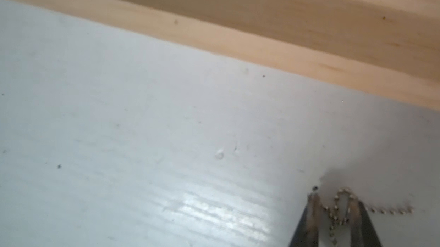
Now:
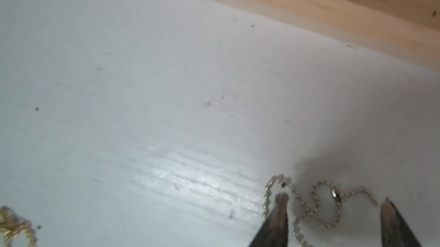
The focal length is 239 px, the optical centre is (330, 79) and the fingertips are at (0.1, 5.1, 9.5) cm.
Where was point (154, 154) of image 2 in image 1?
[168, 208]
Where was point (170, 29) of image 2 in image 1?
[183, 82]
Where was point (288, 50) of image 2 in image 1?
[300, 98]
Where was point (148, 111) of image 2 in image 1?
[162, 164]
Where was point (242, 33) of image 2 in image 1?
[254, 84]
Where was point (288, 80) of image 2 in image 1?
[301, 129]
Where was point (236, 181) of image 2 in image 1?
[249, 235]
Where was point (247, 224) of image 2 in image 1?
out of view
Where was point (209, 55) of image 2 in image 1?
[221, 106]
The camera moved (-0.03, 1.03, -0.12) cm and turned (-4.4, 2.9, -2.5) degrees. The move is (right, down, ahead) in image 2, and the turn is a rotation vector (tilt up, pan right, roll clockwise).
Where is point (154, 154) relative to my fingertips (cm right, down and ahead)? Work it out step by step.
In image 1: (168, 208)
Lens distortion: small, but non-square pixels can throw off triangulation
Estimated depth ≈ 10.0 cm
Right of the camera ≈ -7.4 cm
Down from the camera ≈ 2.9 cm
From the fingertips = (right, down, depth) − fingertips = (-7.4, 2.9, 10.0) − (0.1, 5.1, 9.5) = (-7.5, -2.2, 0.5) cm
Between the fingers? no
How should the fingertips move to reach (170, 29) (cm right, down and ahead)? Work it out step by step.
In image 1: (183, 82)
Lens distortion: small, but non-square pixels can throw off triangulation
Estimated depth ≈ 9.6 cm
Right of the camera = (x − centre x) × depth ÷ focal length = (170 − 330) × 9.6 ÷ 239 = -6.4 cm
Down from the camera = (y − centre y) × depth ÷ focal length = (29 − 79) × 9.6 ÷ 239 = -2.0 cm
From the fingertips = (right, down, depth) − fingertips = (-6.4, -2.0, 9.6) − (0.1, 5.1, 9.5) = (-6.5, -7.1, 0.1) cm
Between the fingers? no
